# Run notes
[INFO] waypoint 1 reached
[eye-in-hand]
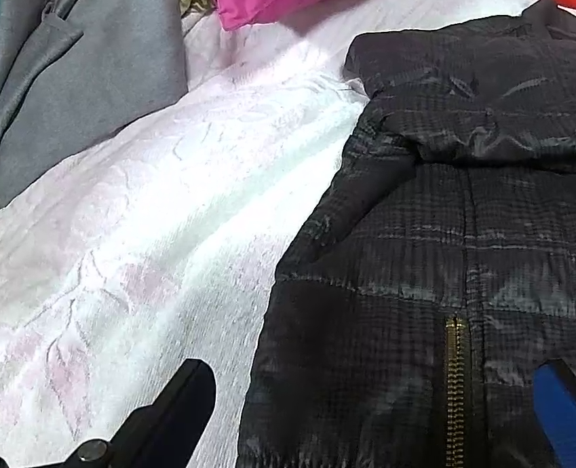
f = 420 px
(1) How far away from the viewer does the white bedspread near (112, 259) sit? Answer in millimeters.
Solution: about 257 millimeters
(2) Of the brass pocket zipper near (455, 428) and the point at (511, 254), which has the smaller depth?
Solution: the brass pocket zipper near (455, 428)
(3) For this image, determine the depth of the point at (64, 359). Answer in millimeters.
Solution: about 206 millimeters
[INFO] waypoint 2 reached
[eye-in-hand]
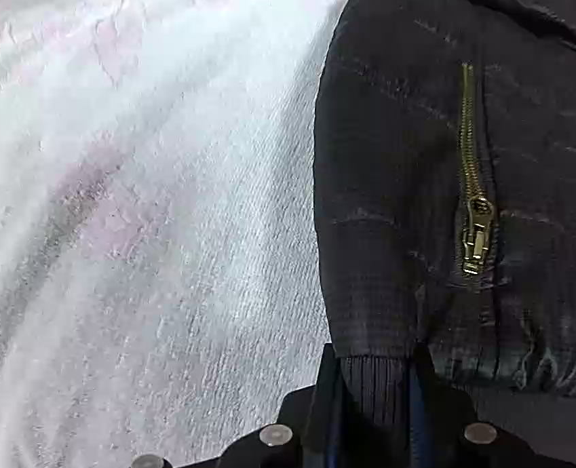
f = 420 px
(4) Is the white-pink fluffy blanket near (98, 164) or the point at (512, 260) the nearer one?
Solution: the point at (512, 260)
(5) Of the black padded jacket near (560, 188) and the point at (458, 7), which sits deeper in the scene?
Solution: the point at (458, 7)
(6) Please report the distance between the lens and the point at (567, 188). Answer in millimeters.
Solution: about 172 millimeters
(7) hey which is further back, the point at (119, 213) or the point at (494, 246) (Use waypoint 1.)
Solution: the point at (119, 213)
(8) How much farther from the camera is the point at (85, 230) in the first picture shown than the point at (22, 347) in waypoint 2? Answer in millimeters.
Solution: 148 millimeters
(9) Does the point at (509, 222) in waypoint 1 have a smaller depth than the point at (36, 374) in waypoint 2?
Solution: no
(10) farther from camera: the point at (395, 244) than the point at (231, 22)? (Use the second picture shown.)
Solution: no
